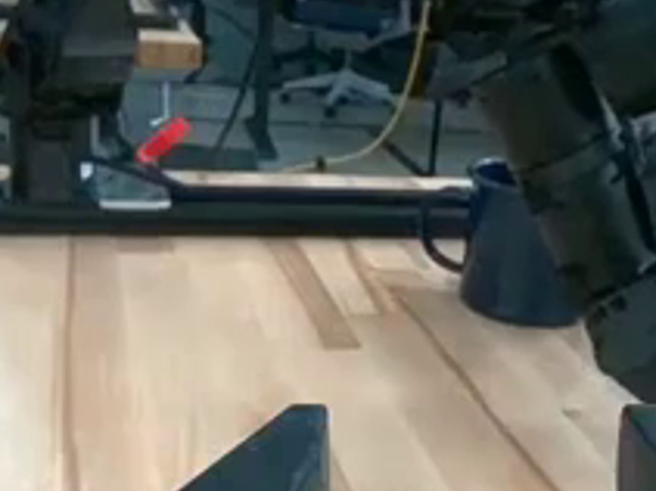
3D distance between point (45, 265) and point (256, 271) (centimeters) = 13.7
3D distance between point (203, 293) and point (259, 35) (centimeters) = 341.5
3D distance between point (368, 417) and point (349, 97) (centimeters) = 402.5
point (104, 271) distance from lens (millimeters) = 674
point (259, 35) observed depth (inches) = 155.9
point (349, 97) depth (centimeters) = 447.0
